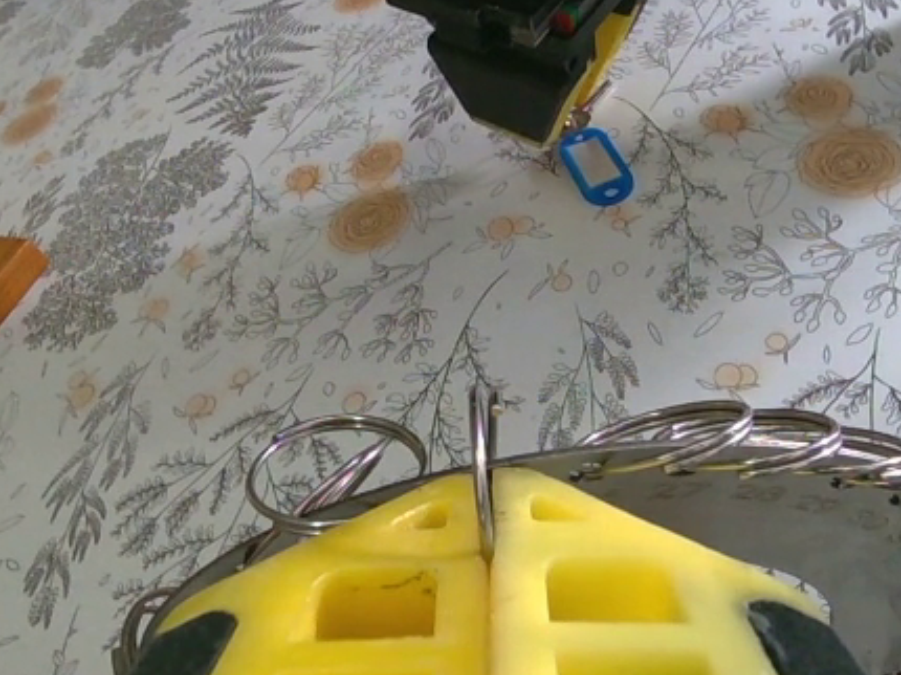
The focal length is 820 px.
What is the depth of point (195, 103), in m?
0.493
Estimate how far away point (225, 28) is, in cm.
55.5
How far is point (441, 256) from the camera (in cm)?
34.1
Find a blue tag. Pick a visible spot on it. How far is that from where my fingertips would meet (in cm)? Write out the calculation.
Where the fingertips would meet: pixel (492, 516), depth ≈ 9.4 cm
Blue tag: pixel (602, 175), depth ≈ 34.5 cm
Ahead = object depth − fingertip depth = 34.5 − 9.4 = 25.1 cm
Right of the fingertips ≈ 5.1 cm
Down from the fingertips ≈ -5.2 cm
Total distance = √(ahead² + right² + down²) = √(25.1² + 5.1² + (-5.2)²) = 26.1 cm
